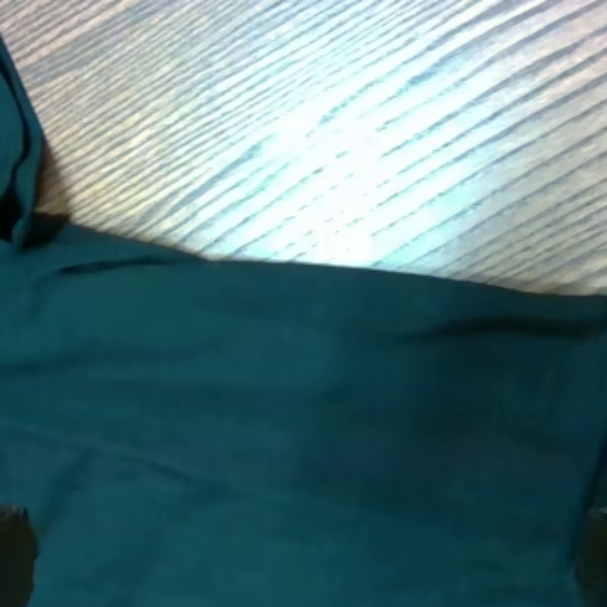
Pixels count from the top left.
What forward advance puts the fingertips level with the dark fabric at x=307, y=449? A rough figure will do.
about 18 centimetres
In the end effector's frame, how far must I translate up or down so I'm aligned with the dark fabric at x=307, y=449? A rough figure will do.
down: 12 centimetres
